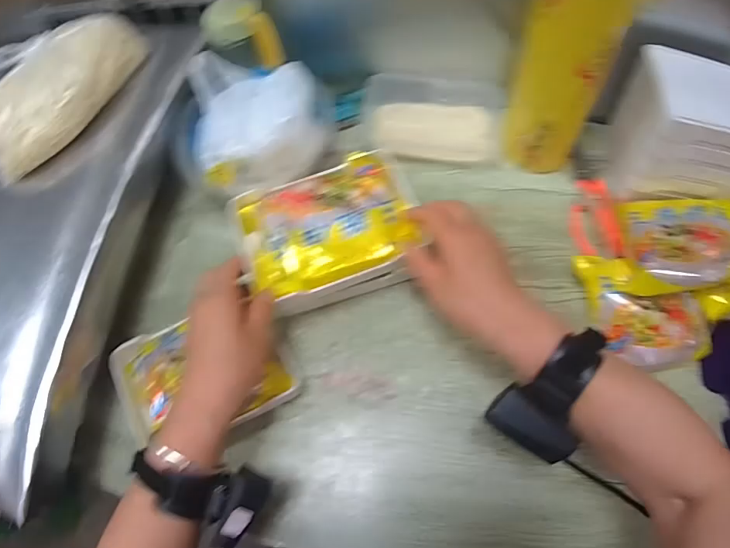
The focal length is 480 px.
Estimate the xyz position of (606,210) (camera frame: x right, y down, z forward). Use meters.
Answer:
(0.278, -0.067, 0.497)

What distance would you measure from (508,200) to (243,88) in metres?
0.322

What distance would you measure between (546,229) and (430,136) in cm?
17.6

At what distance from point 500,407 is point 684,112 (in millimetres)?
340

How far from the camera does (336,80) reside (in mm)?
563

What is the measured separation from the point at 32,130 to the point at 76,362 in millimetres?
249

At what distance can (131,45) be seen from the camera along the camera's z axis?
46.0cm

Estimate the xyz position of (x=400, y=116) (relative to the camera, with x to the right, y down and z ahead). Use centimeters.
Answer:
(4.4, -18.9, 55.2)

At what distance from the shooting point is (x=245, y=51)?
1.596 ft

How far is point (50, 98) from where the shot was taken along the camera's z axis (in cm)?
40.5

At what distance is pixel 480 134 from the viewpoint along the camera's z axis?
1.763ft

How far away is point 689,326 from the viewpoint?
16.35 inches

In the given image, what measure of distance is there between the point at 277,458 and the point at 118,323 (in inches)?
9.18

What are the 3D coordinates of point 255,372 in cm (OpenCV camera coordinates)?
(-8.1, 7.5, 34.8)

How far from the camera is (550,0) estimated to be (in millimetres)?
339

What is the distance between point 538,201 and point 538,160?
0.047 m

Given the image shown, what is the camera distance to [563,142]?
49.0cm

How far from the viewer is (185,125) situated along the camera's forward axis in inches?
18.79
